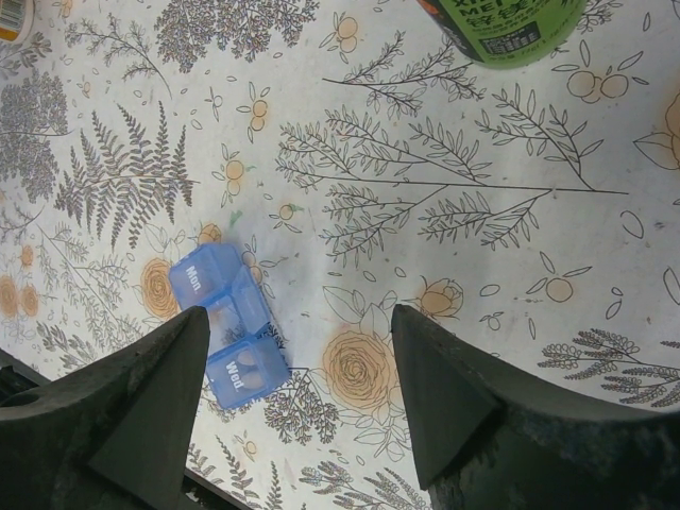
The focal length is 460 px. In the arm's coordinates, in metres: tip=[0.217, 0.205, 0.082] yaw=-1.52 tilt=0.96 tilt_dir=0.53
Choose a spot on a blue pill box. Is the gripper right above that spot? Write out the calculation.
Blue pill box: pixel (211, 281)
Going straight down, the gripper lands at: (394, 290)
Gap right in the image ≈ -0.094 m
Gap up in the image ≈ 0.002 m
Image right, in the arm's axes = (cos(yaw), sin(yaw)) = (cos(-1.52), sin(-1.52)) = (0.051, -0.999)
Image up, in the arm's axes = (-sin(yaw), cos(yaw)) = (0.999, 0.051)
Move = gap right × image right + gap up × image up = -0.094 × (0.051, -0.999) + 0.002 × (0.999, 0.051) = (-0.003, 0.094) m
Goal = tip + move = (0.217, 0.205) + (-0.003, 0.094) = (0.214, 0.299) m
Length of the move = √((-0.003)² + 0.094²) = 0.094 m
Lined up (within 0.02 m)? 0.094 ≥ 0.02, so no
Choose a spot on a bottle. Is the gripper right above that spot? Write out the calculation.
Bottle: pixel (505, 32)
Going straight down, the gripper lands at: (394, 290)
Gap right in the image ≈ 0.054 m
Gap up in the image ≈ 0.090 m
Image right, in the arm's axes = (cos(yaw), sin(yaw)) = (cos(-1.52), sin(-1.52)) = (0.051, -0.999)
Image up, in the arm's axes = (-sin(yaw), cos(yaw)) = (0.999, 0.051)
Move = gap right × image right + gap up × image up = 0.054 × (0.051, -0.999) + 0.090 × (0.999, 0.051) = (0.093, -0.049) m
Goal = tip + move = (0.217, 0.205) + (0.093, -0.049) = (0.310, 0.156) m
Length of the move = √(0.093² + (-0.049)²) = 0.105 m
Lined up (within 0.02 m)? 0.105 ≥ 0.02, so no
